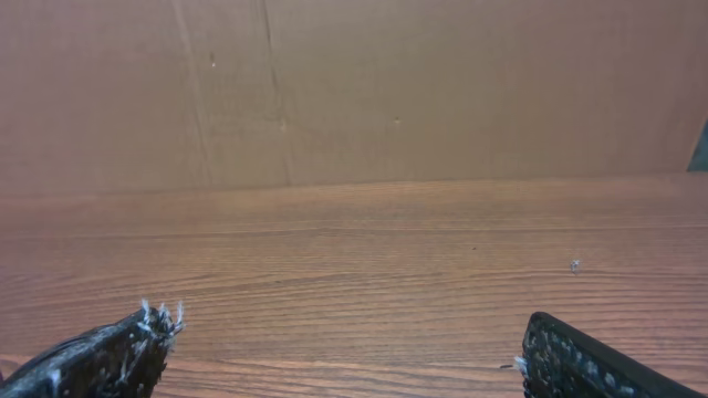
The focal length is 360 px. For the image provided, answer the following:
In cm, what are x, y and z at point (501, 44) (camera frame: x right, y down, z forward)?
(22.2, -22.6, 52.6)

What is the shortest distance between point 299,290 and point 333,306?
0.159ft

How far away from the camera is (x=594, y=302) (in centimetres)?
33.8

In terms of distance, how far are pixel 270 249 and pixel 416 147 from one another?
29.7 centimetres

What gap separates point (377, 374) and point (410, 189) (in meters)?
0.36

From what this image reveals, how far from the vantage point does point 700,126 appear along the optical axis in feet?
1.80

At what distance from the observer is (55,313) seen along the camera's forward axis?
15.29 inches

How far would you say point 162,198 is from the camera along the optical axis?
65.8 centimetres

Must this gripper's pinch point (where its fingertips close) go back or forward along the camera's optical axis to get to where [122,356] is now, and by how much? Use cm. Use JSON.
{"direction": "back", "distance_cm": 1.8}

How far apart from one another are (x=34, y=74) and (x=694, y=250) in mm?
988

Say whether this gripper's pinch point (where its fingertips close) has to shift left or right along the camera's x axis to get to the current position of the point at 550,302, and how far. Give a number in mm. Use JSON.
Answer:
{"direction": "right", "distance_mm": 192}

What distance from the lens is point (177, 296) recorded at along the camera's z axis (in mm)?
398

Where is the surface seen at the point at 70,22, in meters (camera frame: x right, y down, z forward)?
(-0.449, -0.280, 0.568)

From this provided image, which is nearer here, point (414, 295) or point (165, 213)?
point (414, 295)

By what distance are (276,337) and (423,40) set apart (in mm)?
453

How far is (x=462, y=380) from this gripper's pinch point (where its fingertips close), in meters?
0.23

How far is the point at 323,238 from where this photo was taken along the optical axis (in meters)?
0.48

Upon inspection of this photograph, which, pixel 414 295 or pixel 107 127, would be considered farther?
pixel 107 127

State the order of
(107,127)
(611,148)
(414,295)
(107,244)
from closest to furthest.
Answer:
1. (414,295)
2. (107,244)
3. (611,148)
4. (107,127)

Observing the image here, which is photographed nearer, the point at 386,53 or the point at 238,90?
the point at 386,53

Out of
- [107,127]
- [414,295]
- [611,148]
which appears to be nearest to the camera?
[414,295]

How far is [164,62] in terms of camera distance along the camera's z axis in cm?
58.1

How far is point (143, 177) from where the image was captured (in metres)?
0.68

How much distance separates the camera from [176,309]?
37.9cm

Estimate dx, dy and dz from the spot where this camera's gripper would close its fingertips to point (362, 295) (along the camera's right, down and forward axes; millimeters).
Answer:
(12, 68, 280)

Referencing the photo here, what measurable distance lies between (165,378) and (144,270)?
7.50 inches

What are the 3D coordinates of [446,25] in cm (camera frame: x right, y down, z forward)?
(14.0, -25.1, 52.2)
